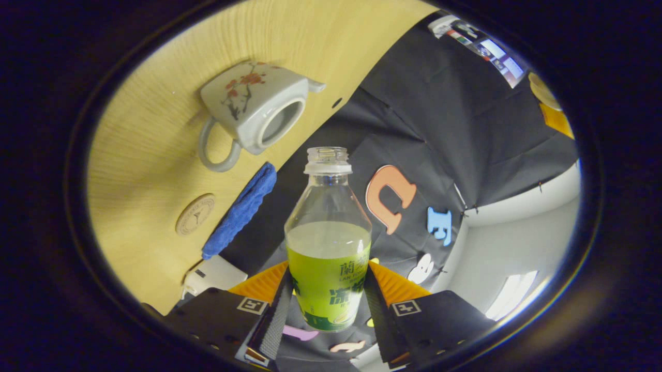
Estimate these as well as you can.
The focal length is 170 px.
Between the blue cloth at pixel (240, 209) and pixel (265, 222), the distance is eighteen centimetres.
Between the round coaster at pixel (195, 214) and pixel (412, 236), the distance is one hundred centimetres.
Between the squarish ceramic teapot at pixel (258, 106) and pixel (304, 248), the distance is ten centimetres.
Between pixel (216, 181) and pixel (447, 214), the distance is one hundred forty centimetres.
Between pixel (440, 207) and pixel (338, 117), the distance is ninety-seven centimetres.
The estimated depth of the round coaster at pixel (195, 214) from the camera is twenty-two centimetres.
